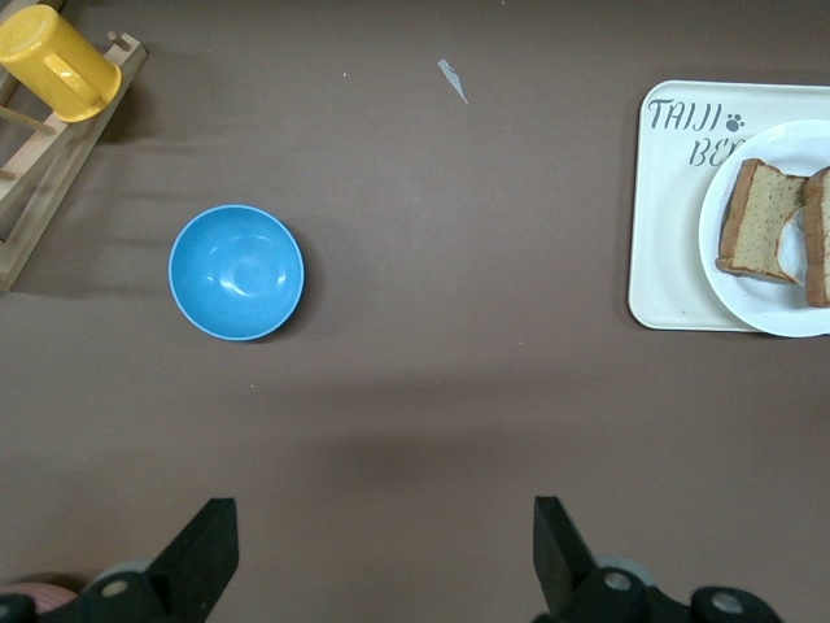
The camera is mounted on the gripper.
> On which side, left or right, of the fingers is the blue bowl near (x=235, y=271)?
Hmm, left.
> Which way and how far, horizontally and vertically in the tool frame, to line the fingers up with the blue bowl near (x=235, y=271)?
The gripper should go 18.5 cm to the left and 7.8 cm up.
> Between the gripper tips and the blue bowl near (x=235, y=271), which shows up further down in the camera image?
The gripper tips are further down in the camera image.
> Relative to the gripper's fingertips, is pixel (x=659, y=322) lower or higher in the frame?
Pixel (x=659, y=322) is higher in the frame.
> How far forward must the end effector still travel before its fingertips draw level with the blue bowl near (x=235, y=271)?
37.6 cm.
